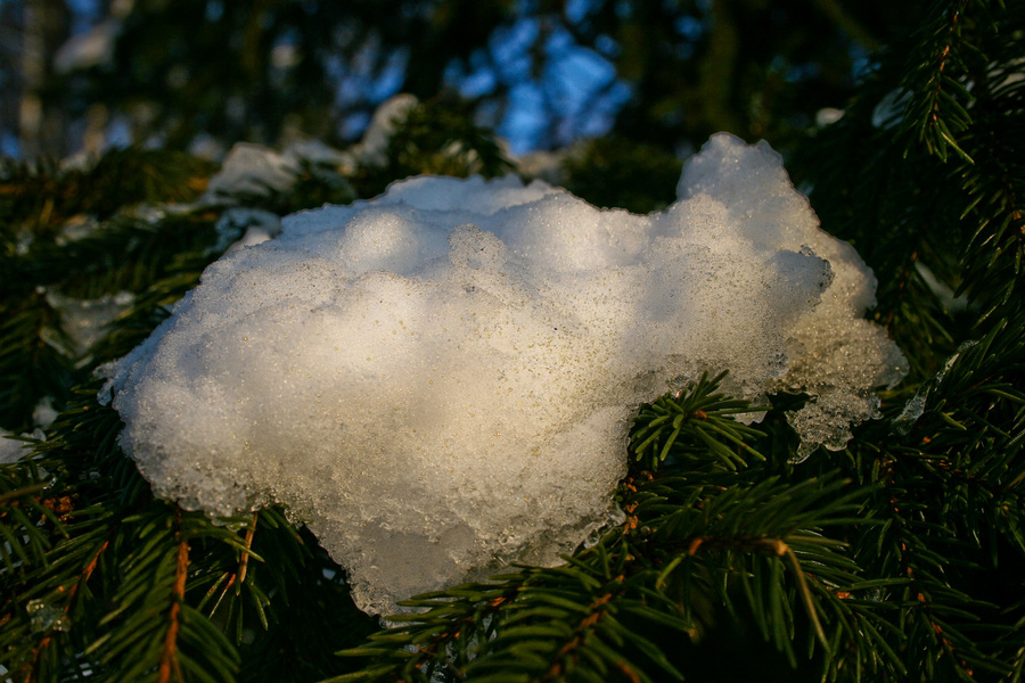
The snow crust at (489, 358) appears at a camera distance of 16.8 cm.
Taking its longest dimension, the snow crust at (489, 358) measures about 17.0 cm.
